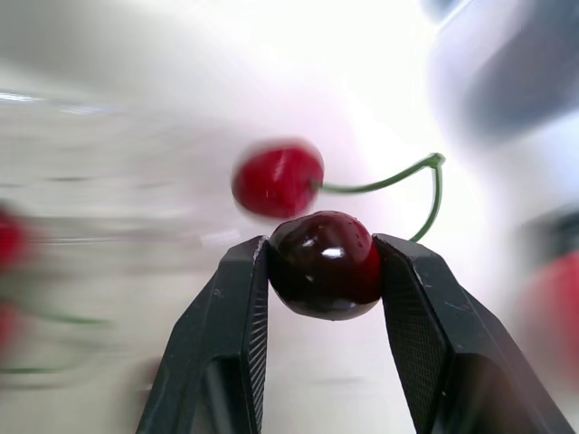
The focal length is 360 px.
Q: I need to know which is nearer the camera, pixel (261, 247) or pixel (464, 297).
[A] pixel (464, 297)
[B] pixel (261, 247)
A: [A]
Q: Which has the larger distance to the camera, pixel (448, 358) or pixel (104, 236)?
[A] pixel (448, 358)
[B] pixel (104, 236)
A: [B]
Q: Please report the distance between the lens and pixel (454, 313).
[A] 0.062 m
[B] 0.033 m
A: [A]
Q: Tell me if pixel (393, 262) is beyond 0.048 m from the camera.
[A] Yes
[B] No
A: [A]
Q: How far does pixel (385, 240) lie from the point of view of this shot?
[A] 0.089 m
[B] 0.014 m
[C] 0.048 m
[D] 0.026 m
A: [A]
Q: Find the distance between pixel (448, 358) and pixel (261, 247).
[A] 0.092 m
[B] 0.345 m
[C] 0.048 m
[D] 0.179 m
A: [C]
Q: What is the true 3D distance from pixel (393, 262) to pixel (385, 240) (m)?
A: 0.008 m
